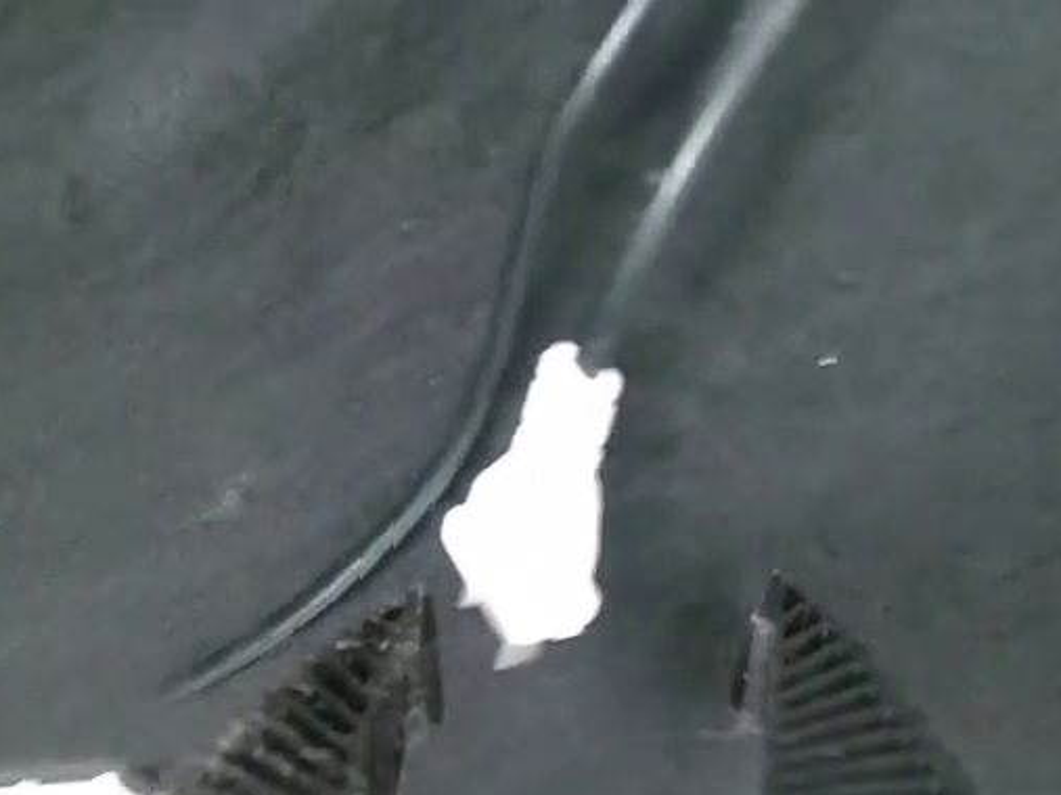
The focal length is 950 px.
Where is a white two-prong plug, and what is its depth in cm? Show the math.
Position in the image: (532, 517)
Edges: (464, 498), (601, 513)
Apparent span = √((601 − 464)² + (513 − 498)²) = 138 px
Actual span ≈ 2.1 cm
Depth = focal length × actual span / apparent span = 950 × 2.1 / 138 = 14.5 cm
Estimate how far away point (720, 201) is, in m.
0.120
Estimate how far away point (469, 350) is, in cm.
13.0
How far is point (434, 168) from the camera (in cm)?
11.9
